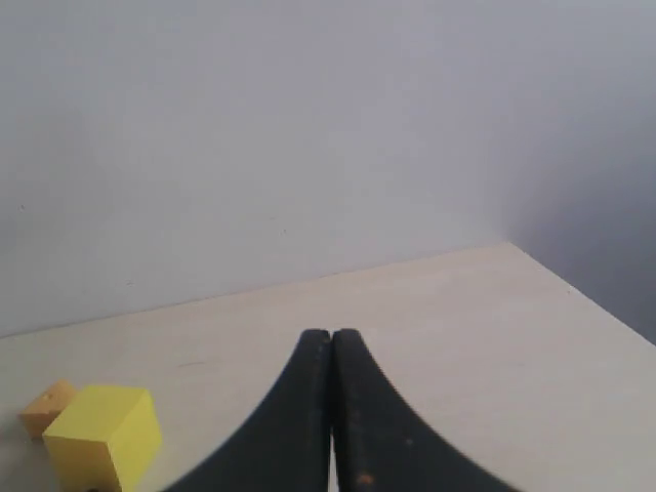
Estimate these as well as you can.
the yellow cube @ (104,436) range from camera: 15.5 inches
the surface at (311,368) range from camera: 3.7 inches
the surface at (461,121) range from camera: 26.4 inches
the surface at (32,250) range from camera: 24.2 inches
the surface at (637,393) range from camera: 18.2 inches
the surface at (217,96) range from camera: 23.2 inches
